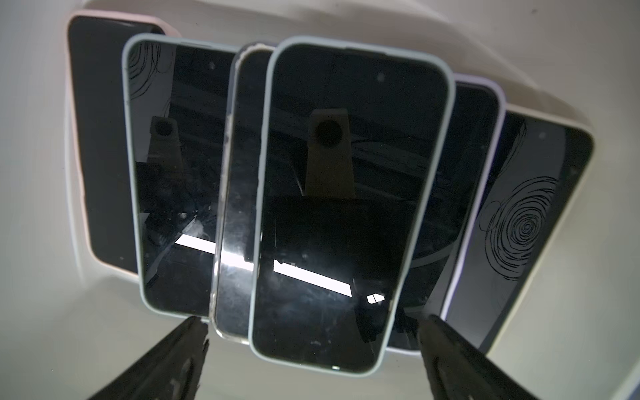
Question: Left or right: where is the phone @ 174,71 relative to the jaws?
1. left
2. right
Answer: 1. left

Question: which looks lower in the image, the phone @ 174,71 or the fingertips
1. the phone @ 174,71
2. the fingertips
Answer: 2. the fingertips

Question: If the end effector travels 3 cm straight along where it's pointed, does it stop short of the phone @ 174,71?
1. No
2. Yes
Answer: 2. Yes

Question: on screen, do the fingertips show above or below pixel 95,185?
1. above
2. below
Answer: 2. below

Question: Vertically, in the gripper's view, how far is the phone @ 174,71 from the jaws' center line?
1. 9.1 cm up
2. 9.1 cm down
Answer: 1. 9.1 cm up

